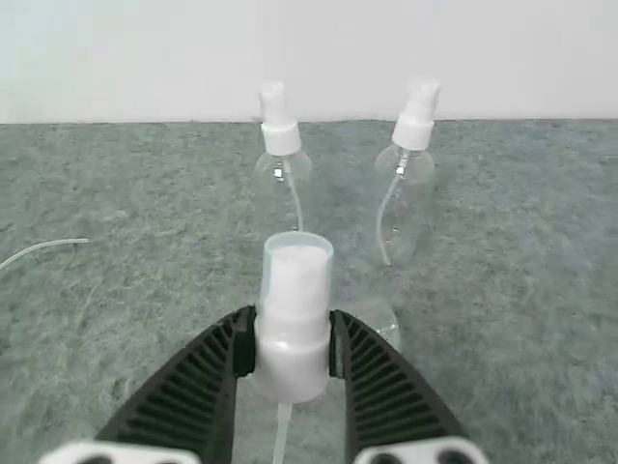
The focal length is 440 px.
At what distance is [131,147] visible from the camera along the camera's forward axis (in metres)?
0.408

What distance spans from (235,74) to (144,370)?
27.4 cm

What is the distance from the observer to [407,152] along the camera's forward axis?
24.5 centimetres

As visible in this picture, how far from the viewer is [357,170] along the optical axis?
376 mm

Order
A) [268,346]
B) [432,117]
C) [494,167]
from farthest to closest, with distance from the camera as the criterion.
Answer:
1. [494,167]
2. [432,117]
3. [268,346]

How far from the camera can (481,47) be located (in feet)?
1.266

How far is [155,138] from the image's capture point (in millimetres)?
416

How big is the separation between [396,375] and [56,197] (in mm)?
360

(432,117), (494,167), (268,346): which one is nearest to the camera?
(268,346)

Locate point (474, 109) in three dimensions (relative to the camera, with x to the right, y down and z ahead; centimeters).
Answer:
(16.6, -11.8, 43.0)

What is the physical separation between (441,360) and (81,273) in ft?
0.837

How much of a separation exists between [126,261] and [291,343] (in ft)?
0.793

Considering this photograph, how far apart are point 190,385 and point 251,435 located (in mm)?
176

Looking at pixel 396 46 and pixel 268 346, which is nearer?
pixel 268 346

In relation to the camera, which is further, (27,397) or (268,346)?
(27,397)

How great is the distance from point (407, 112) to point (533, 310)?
159mm

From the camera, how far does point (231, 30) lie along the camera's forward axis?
1.245 ft

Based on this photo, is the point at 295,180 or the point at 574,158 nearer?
the point at 295,180

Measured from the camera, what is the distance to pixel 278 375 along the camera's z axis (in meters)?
0.120

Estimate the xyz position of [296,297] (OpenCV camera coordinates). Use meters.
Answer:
(-0.002, 0.018, 0.114)

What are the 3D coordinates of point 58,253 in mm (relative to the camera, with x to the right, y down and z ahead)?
(-185, 18, 328)

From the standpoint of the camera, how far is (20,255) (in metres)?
0.328

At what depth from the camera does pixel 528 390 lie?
257mm
